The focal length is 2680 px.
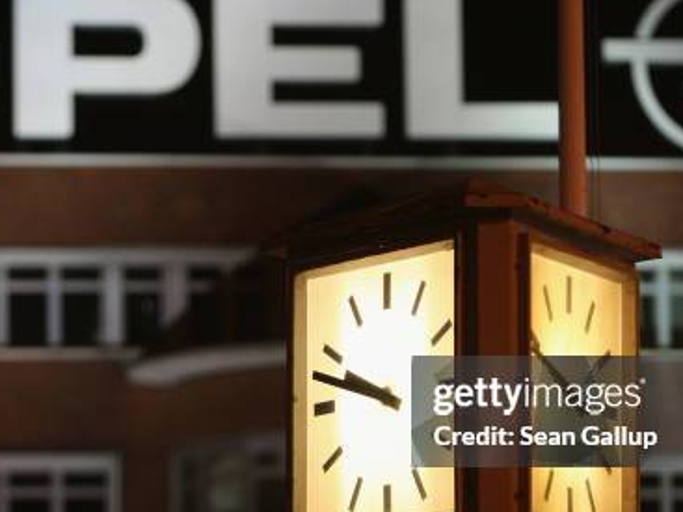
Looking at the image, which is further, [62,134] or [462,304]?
[62,134]

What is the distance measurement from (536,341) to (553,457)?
1.21ft

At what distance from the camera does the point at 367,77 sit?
148 feet

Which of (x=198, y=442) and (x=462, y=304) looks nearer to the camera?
(x=462, y=304)

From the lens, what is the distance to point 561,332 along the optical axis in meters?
8.68

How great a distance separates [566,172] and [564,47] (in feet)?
2.31

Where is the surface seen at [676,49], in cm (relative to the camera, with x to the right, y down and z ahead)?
(542, -334, 4346)

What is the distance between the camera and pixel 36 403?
42.3m

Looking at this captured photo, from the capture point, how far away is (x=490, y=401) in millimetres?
8259

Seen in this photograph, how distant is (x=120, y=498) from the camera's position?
42.1 metres

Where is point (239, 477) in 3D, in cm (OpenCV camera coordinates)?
(-154, 333, 4026)

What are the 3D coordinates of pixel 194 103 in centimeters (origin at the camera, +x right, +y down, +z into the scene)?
(-239, -248, 4357)

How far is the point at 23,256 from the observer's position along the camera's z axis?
1656 inches

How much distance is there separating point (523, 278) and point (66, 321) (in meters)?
34.6

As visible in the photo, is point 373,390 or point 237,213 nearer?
point 373,390

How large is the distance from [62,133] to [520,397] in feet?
116

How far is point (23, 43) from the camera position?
44612 mm

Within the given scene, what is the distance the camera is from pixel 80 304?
4267 centimetres

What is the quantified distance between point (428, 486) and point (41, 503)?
34545 mm

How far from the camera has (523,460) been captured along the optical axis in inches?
325

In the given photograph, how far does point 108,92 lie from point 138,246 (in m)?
3.53
